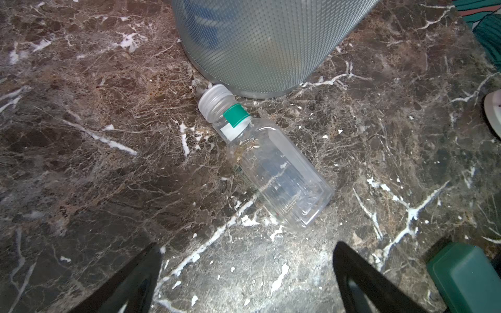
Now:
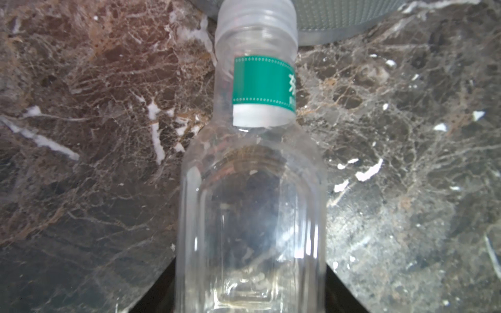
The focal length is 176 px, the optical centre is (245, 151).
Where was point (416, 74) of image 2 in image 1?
[311, 113]
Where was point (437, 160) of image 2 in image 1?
[326, 152]
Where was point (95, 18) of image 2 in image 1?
[150, 80]
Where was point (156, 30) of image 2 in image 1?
[184, 88]
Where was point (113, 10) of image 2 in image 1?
[161, 77]
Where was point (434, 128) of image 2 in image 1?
[323, 137]
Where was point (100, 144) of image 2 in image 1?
[151, 145]
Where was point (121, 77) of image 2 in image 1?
[164, 110]
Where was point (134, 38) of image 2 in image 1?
[172, 91]
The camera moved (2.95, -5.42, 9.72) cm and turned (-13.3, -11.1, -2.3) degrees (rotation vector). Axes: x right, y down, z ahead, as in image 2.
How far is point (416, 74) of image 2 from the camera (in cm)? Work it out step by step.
Match in image 1: (311, 113)
Lens distortion: small, but non-square pixels can throw off triangulation
Depth by eye ≈ 12.3 cm
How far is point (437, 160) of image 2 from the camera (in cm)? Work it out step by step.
Match in image 1: (326, 152)
Lens distortion: small
Without the rotation = (326, 152) rotated by (13.3, 11.1, 2.3) degrees = (376, 112)
Disparity in x = 376 − 437 = -61 px
Pixels from centre = 376 − 245 = 131 px
Depth = (focal length × move right − pixels from centre × move ahead) ÷ disparity = (176 × 2.95 − 131 × 9.72) ÷ (-61) = (519.2 − 1273.32) ÷ (-61) = -754.12 ÷ (-61) = 12.4 cm
